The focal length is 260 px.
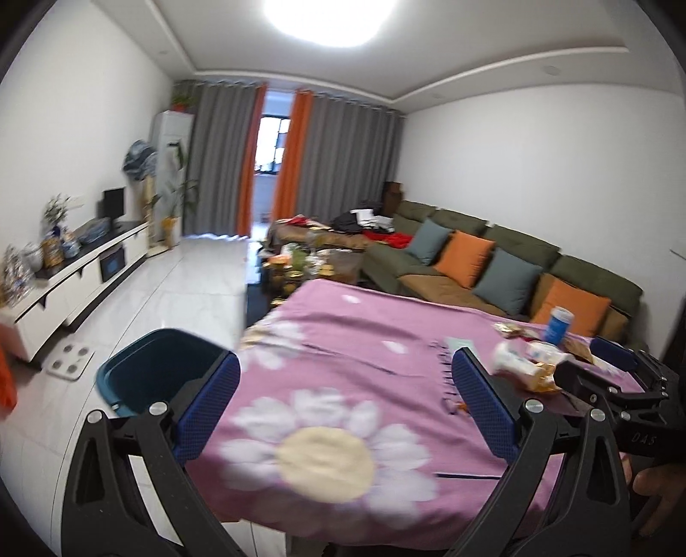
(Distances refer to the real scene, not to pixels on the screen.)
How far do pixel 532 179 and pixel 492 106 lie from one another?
98.0 centimetres

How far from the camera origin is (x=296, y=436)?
192 millimetres

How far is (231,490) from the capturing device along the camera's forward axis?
0.14 m

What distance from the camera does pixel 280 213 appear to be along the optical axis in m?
3.37

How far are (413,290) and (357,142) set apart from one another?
8.349ft

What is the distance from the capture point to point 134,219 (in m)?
2.14

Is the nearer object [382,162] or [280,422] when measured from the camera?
[280,422]

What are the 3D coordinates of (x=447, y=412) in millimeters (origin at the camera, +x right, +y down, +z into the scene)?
(111, 143, 237)

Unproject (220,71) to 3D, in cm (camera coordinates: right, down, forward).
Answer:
(-149.4, -252.6, 220.5)

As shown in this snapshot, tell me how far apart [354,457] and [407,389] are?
0.11 metres

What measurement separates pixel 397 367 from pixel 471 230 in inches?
78.46

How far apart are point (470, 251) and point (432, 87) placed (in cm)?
195.2

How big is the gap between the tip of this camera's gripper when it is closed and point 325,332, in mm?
232

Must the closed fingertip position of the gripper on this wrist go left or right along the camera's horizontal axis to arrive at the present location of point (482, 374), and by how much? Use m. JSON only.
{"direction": "right", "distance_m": 0.052}

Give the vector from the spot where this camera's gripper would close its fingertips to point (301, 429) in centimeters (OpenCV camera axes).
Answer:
(-3.6, 9.9, 7.0)

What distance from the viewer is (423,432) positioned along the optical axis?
21.1 centimetres

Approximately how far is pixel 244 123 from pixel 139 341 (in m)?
3.36

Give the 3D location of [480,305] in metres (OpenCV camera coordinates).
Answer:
(0.842, 0.170, 1.447)

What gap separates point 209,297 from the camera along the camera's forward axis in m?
1.76

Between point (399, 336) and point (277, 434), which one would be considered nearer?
point (277, 434)

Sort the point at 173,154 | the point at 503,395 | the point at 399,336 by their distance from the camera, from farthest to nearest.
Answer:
the point at 173,154, the point at 399,336, the point at 503,395

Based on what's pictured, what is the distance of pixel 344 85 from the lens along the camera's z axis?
273.1 centimetres

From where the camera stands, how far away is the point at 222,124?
268.3 centimetres

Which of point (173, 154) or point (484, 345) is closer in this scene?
point (484, 345)

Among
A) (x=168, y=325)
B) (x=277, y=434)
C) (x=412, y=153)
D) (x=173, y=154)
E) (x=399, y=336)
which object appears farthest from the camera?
(x=412, y=153)

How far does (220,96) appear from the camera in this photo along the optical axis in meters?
2.52

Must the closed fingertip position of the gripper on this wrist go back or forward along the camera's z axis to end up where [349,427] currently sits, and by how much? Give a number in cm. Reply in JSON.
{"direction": "forward", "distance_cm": 8.4}
